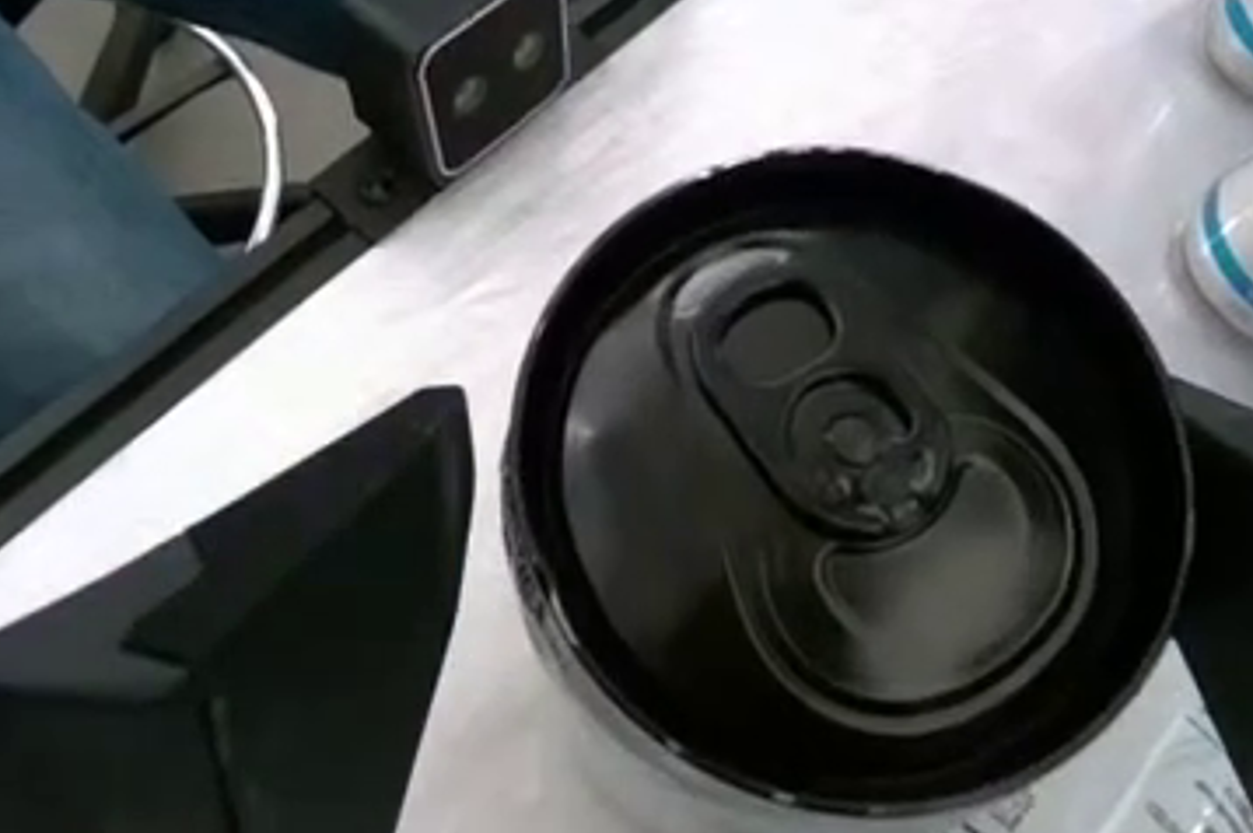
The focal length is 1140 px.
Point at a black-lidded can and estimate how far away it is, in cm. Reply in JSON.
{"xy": [852, 470], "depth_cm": 9.0}
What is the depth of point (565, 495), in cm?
9.0
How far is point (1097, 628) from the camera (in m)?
0.086
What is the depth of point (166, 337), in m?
0.248
